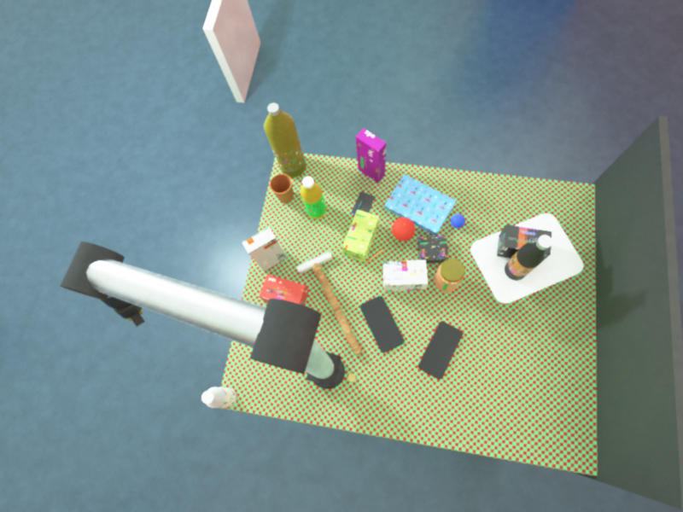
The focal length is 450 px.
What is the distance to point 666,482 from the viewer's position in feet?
2.887

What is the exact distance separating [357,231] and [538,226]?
0.516 m

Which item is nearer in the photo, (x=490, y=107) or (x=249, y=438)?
(x=249, y=438)

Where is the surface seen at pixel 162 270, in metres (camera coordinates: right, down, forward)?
(-0.938, 0.078, 2.348)

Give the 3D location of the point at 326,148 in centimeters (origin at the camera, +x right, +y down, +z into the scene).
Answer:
(-8.4, -60.0, 250.7)

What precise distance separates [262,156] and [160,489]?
172.9 cm

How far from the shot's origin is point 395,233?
134.3cm

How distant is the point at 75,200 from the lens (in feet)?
8.278

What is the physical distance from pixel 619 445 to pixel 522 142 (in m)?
1.760

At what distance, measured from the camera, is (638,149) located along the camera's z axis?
45.71 inches

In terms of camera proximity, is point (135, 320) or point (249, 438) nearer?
point (135, 320)

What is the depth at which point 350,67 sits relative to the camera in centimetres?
267.1

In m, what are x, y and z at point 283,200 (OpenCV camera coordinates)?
(-0.183, -0.178, 1.422)

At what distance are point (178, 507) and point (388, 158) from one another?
6.488 feet

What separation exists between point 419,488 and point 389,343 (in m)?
1.021

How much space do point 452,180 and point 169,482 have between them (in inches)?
70.76

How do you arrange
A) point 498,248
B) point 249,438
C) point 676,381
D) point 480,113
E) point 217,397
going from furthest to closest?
1. point 480,113
2. point 249,438
3. point 498,248
4. point 217,397
5. point 676,381

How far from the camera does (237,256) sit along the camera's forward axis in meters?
2.343

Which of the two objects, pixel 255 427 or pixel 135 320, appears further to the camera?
pixel 255 427

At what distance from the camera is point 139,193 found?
2506 mm

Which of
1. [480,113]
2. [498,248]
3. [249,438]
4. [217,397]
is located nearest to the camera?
[217,397]

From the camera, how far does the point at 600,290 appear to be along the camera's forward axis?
1.265 m

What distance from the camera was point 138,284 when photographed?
68.4 cm
